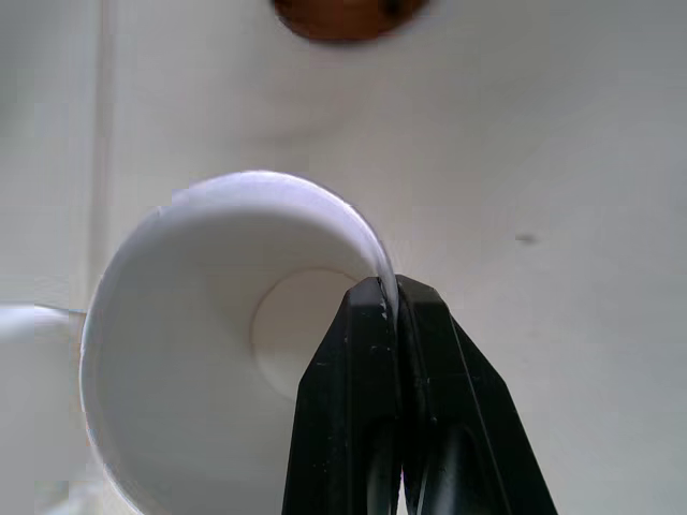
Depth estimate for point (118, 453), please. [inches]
3.4
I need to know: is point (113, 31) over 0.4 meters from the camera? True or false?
false
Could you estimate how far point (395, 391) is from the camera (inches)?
2.4
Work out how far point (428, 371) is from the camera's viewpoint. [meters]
0.063
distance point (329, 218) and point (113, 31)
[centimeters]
27.5
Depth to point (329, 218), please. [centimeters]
9.2
